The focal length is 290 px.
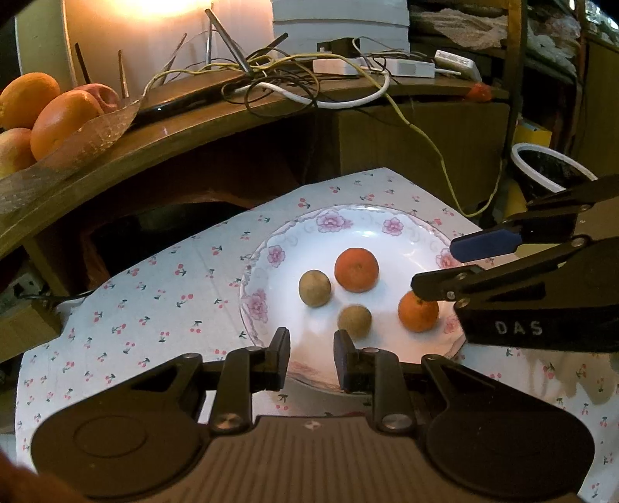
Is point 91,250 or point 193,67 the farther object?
point 193,67

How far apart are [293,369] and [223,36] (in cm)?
48.8

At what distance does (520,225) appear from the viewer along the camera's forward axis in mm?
136

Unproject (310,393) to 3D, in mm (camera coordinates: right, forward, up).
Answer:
(-1, 185, -86)

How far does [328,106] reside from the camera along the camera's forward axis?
27.7cm

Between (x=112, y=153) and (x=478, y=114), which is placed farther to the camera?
(x=478, y=114)

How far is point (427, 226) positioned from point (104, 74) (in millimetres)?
650

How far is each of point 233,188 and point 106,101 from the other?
0.206 meters

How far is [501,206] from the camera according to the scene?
22.41 inches

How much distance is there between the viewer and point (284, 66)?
0.340 m

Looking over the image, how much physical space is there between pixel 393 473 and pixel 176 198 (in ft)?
1.149

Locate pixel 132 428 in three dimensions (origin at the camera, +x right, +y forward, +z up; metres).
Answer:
(-0.039, 0.047, -0.035)

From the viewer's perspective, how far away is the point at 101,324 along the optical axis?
23.7 centimetres

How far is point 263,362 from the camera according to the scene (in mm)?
109

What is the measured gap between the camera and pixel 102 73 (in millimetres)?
367

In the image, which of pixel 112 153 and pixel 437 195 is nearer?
pixel 112 153

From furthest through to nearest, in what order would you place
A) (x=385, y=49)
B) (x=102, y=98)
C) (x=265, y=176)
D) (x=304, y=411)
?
(x=385, y=49) → (x=265, y=176) → (x=102, y=98) → (x=304, y=411)

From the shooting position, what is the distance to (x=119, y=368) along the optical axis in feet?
0.662

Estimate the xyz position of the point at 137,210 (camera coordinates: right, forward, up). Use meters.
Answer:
(-0.219, 0.309, 0.073)

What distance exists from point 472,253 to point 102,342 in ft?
1.071

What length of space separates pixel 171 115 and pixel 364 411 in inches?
15.09

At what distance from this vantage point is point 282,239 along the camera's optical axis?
0.254m

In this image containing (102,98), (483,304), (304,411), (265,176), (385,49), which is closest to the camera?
(483,304)
